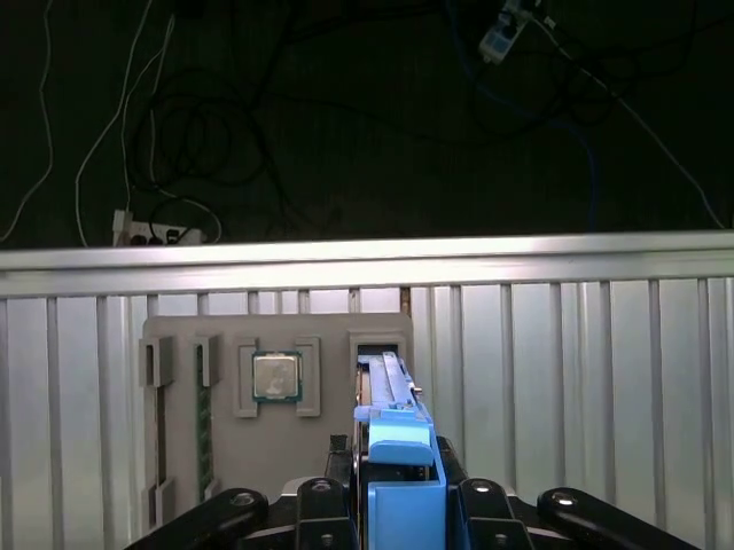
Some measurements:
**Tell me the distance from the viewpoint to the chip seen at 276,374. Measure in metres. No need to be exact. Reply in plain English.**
In this image, the depth of the chip seen at 276,374 is roughly 0.34 metres.

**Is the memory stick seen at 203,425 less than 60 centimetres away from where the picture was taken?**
Yes.

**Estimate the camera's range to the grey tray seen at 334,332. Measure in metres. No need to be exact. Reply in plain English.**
The camera sees the grey tray seen at 334,332 at a depth of 0.35 metres.

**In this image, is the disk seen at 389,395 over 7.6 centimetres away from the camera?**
Yes.

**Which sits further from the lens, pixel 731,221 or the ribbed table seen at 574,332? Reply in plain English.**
In terms of distance to the camera, between the ribbed table seen at 574,332 and pixel 731,221 the larger belongs to pixel 731,221.

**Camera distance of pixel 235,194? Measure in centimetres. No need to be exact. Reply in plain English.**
From the viewpoint of this photo, pixel 235,194 is 120 centimetres away.

